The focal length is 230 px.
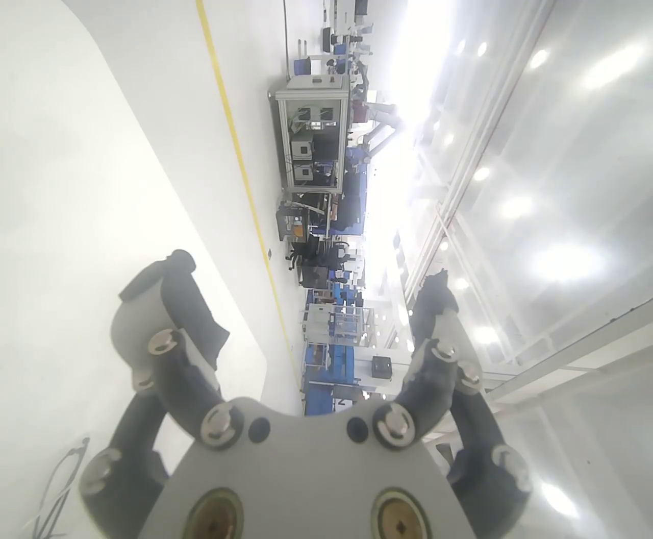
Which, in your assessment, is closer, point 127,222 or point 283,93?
point 127,222

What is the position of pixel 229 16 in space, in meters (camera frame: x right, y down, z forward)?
(-0.625, -1.866, 1.691)

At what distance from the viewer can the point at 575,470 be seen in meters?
3.141

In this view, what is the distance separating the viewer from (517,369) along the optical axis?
13.753 feet

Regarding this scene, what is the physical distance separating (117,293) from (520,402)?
6.043 m

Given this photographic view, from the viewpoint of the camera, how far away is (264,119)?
7.905ft

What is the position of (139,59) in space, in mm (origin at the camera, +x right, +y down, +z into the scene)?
(-789, -939, 1031)

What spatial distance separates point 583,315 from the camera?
127.12 inches

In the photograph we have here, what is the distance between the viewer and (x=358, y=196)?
141.16 inches

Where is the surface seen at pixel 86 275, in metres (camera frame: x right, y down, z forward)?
(-0.239, 0.008, 0.240)

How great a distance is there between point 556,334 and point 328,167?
171.90 inches

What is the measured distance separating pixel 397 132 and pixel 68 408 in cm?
482.6

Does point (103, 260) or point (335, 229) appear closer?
point (103, 260)

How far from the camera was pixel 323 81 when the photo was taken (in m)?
2.982

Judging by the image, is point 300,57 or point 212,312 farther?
point 300,57

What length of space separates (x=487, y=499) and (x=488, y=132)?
6073 mm

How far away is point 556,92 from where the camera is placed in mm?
3360

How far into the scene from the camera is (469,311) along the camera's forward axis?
16.442 ft

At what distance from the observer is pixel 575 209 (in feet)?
10.542

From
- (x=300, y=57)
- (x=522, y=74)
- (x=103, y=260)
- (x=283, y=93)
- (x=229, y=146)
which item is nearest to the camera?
(x=103, y=260)

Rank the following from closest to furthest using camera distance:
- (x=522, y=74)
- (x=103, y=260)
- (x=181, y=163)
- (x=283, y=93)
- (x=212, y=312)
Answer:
(x=103, y=260) → (x=212, y=312) → (x=181, y=163) → (x=283, y=93) → (x=522, y=74)

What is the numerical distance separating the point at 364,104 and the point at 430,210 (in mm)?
3450

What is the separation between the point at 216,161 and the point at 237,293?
3.501 feet
